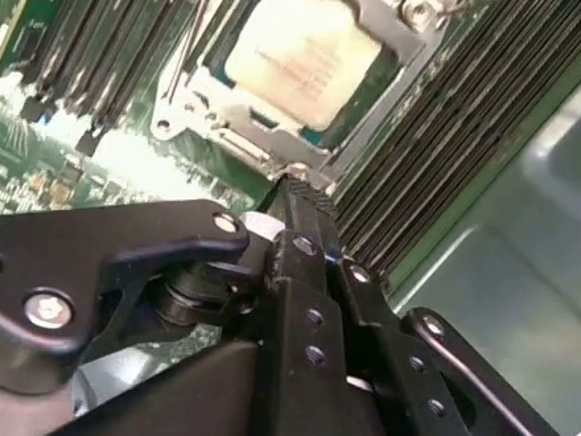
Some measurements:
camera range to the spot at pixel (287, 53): 7.1 inches.
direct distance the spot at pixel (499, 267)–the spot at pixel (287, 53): 4.2 inches.
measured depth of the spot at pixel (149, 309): 4.3 inches.
